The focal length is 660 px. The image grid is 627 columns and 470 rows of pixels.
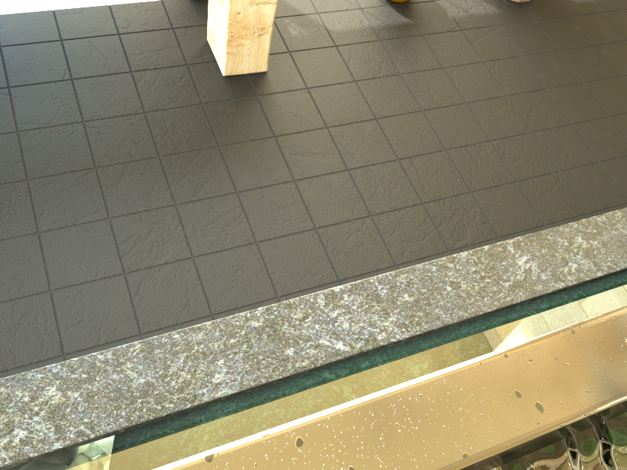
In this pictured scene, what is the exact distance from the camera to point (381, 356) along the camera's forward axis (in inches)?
57.6

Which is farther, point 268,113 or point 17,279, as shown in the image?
point 268,113

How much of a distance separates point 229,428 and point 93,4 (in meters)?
1.32

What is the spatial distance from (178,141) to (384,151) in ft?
1.83

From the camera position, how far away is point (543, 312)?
1.60m

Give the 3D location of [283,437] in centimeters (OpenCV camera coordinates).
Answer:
(-3, 18, 59)

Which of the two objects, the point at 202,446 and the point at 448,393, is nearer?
the point at 448,393

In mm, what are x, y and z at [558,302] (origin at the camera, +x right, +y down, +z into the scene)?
(612, 168, 1623)

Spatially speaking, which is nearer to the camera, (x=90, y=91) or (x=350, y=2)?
(x=90, y=91)

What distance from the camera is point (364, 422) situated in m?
0.61

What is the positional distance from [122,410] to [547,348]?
2.78ft

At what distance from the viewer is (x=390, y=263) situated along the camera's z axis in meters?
1.62

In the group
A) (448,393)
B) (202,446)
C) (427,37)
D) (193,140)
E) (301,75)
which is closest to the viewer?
(448,393)

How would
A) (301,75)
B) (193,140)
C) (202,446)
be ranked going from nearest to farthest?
1. (202,446)
2. (193,140)
3. (301,75)

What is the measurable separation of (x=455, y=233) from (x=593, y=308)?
1.28ft

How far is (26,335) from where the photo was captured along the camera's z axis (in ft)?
4.52

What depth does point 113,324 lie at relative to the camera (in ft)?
4.66

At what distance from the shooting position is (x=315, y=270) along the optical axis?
1.57 metres

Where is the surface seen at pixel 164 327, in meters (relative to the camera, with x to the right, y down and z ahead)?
(-0.32, 0.20, 1.43)

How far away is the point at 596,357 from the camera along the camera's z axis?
2.27 feet

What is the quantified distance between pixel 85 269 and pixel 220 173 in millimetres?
413

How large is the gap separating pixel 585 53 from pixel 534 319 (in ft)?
3.69

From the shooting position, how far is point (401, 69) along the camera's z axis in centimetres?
202
